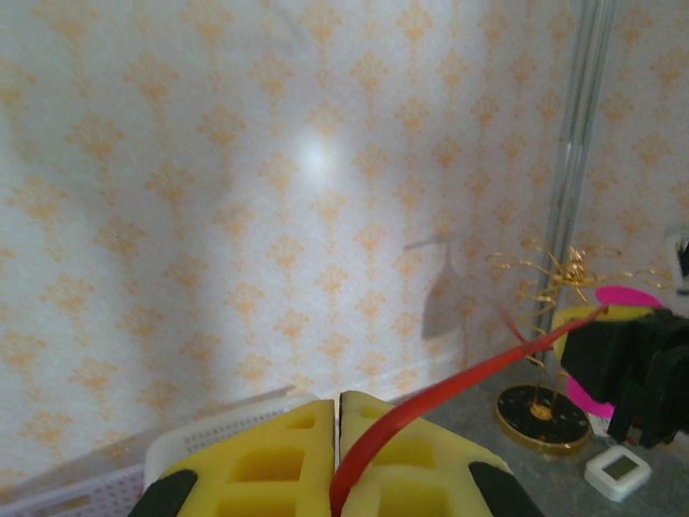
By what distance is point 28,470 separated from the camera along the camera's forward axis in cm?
57.8

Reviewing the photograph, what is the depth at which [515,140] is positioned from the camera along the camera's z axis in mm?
742

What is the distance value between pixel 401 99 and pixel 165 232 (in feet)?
1.26

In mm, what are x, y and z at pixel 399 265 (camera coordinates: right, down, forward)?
(105, 10, 732)

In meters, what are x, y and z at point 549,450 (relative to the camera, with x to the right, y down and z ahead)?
(0.345, 0.313, 0.688)

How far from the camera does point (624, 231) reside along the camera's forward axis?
0.74 metres

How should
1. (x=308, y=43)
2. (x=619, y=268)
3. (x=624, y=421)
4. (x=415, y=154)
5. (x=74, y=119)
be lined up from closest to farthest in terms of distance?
(x=624, y=421) → (x=74, y=119) → (x=308, y=43) → (x=415, y=154) → (x=619, y=268)

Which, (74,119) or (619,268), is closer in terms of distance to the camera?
(74,119)

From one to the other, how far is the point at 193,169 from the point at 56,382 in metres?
0.34

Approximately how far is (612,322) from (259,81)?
18.40 inches

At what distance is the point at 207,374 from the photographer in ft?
2.12

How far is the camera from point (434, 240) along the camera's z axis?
0.74 m

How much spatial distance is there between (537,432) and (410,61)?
632mm

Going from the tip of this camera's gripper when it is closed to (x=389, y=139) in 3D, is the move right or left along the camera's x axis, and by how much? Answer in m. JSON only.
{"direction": "right", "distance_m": 0.074}

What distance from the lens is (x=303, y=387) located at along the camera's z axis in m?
0.73

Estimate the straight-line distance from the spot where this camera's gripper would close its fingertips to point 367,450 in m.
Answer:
0.03

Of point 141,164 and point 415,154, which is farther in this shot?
point 415,154

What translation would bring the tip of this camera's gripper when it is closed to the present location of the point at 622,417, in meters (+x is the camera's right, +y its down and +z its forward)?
(0.163, 0.057, 0.149)

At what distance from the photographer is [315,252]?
2.144 ft

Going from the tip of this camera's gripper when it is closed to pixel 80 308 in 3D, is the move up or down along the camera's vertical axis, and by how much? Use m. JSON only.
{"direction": "down", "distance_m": 0.028}

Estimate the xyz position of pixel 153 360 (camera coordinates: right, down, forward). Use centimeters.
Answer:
(-26.5, 14.4, 60.1)

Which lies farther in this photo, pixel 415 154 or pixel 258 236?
pixel 415 154

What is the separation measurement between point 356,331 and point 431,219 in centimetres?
23.2

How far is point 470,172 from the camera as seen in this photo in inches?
28.59

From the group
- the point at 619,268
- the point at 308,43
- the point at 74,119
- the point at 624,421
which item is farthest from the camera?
the point at 619,268

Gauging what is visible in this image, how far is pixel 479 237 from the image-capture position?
0.79 m

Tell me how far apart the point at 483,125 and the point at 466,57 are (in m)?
0.11
